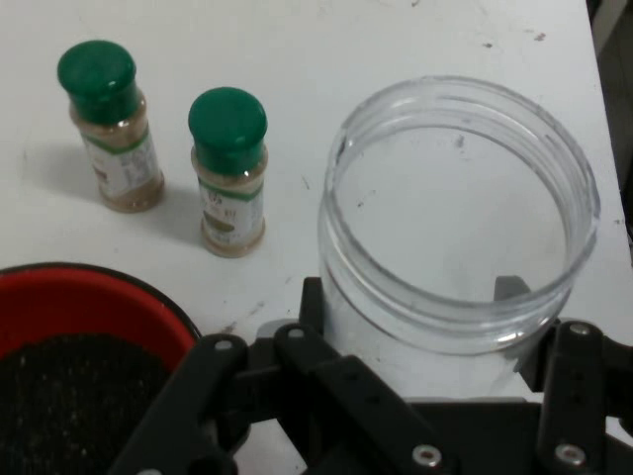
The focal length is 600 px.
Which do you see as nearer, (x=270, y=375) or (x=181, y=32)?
(x=270, y=375)

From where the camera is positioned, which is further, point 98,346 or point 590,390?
point 98,346

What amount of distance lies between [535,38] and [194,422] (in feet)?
1.53

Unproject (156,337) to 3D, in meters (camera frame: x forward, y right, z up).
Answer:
(0.278, -0.074, -0.047)

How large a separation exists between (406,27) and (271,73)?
0.12 meters

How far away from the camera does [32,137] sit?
390mm

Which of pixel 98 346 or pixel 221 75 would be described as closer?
pixel 98 346

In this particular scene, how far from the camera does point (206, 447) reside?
10.3 centimetres

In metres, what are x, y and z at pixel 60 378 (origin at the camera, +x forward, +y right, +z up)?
(0.277, -0.118, -0.065)

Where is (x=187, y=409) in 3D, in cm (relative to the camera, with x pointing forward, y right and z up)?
(11.4, -2.5, -3.3)

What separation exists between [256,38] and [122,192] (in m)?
0.18

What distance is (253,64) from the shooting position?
1.458ft

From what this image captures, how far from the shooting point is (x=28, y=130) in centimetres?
39.2

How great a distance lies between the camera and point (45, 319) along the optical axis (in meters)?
0.29

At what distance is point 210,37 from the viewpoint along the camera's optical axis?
1.497ft

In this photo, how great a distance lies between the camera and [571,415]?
107 mm

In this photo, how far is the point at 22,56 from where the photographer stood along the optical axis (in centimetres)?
42.7

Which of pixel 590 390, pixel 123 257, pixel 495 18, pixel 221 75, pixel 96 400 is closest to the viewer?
pixel 590 390

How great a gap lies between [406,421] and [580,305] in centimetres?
29.4

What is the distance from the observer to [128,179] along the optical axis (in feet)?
1.11

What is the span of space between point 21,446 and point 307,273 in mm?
168

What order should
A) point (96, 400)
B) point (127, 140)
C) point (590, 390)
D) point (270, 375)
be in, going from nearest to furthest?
point (590, 390) < point (270, 375) < point (96, 400) < point (127, 140)

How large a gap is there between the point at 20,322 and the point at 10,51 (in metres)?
0.24
